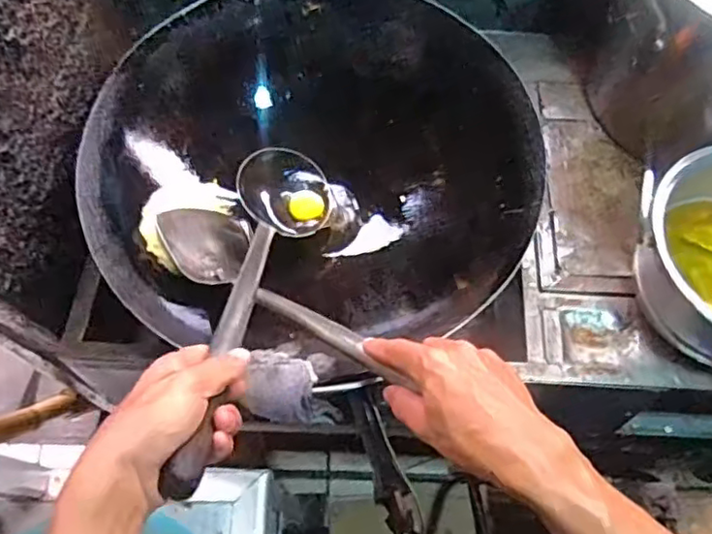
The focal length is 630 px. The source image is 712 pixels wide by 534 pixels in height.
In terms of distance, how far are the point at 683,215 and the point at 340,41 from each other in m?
0.450

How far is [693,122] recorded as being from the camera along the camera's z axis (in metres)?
0.708

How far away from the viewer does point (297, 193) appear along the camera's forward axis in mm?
734

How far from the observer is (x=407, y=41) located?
0.754 metres

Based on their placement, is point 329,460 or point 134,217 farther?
point 329,460

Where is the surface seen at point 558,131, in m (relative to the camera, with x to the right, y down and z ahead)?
(0.259, -0.173, 0.789)

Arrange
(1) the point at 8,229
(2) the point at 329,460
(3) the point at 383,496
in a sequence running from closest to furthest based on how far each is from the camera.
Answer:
(1) the point at 8,229 < (3) the point at 383,496 < (2) the point at 329,460

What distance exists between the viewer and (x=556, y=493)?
36.9 centimetres

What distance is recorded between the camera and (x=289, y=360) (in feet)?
1.750

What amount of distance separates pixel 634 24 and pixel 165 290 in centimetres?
58.7

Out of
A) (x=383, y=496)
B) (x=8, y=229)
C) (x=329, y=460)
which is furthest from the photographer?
(x=329, y=460)

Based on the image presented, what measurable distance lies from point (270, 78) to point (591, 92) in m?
0.411

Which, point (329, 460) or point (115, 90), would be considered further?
point (329, 460)

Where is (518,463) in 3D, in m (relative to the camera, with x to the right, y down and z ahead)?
(0.098, 0.117, 0.376)

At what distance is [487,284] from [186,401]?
32.0 centimetres

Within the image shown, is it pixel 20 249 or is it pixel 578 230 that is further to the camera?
pixel 578 230

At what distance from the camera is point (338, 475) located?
4.303 feet

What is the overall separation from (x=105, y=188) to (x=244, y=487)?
1.073ft

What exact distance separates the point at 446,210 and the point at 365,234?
0.328ft

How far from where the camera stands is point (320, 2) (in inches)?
29.46

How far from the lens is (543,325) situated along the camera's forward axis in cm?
66.7

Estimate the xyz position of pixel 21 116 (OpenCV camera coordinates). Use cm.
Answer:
(-32.8, -14.8, 63.2)

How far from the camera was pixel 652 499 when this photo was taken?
2.077ft
